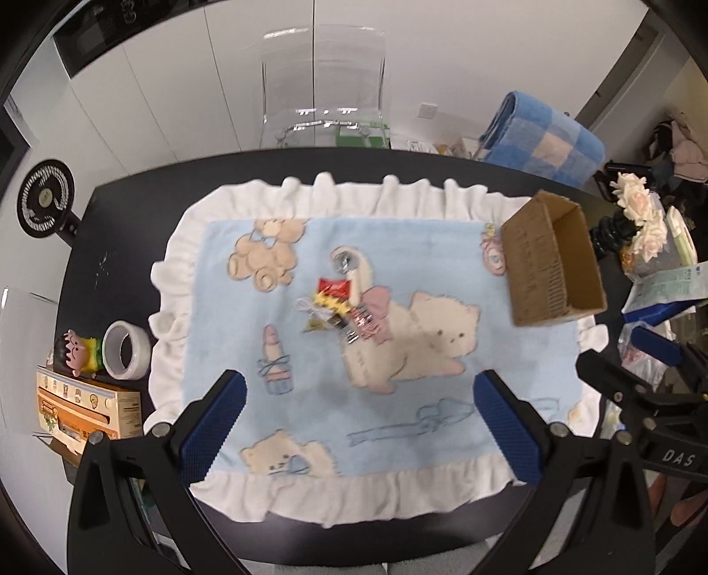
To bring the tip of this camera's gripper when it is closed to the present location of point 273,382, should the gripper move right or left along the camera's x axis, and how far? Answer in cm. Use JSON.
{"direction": "left", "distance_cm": 12.2}

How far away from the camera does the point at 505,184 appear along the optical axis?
0.526 m

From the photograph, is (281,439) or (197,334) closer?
(281,439)

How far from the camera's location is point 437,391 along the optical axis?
37.5cm

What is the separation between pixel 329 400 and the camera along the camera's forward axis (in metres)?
0.358

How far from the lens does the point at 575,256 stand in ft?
1.215

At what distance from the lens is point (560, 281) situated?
12.07 inches

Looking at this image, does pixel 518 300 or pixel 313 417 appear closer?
pixel 313 417

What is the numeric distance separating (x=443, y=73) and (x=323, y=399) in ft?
4.397

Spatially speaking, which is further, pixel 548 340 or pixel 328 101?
pixel 328 101

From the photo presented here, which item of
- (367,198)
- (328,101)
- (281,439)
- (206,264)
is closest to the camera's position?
(281,439)

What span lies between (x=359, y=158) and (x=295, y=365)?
405 mm

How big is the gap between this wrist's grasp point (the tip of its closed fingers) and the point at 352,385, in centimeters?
25.7

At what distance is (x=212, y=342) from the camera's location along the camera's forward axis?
35.6 centimetres

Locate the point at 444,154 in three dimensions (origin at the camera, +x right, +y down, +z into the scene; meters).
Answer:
(0.462, -0.760, 1.302)

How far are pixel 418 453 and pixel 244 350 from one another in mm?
297

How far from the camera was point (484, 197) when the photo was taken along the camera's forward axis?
0.470 metres

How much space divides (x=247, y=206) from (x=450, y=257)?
0.363 meters

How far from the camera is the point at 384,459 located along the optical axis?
33.7 centimetres

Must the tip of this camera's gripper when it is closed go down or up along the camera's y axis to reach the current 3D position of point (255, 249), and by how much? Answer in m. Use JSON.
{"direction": "up", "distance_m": 0.104}

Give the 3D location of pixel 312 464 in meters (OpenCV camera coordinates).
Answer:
(-0.068, 0.242, 0.324)

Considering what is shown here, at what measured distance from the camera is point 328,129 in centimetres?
109.6

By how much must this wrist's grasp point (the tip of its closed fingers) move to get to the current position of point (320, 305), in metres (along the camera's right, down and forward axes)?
(-0.058, -0.015, 0.262)

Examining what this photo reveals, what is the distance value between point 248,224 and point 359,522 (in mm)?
512

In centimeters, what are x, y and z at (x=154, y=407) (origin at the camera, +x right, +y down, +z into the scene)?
(-33.9, 18.9, 32.2)

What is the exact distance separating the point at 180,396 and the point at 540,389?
59.8 cm

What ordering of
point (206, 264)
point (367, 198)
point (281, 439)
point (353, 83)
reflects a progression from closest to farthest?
point (281, 439) < point (206, 264) < point (367, 198) < point (353, 83)
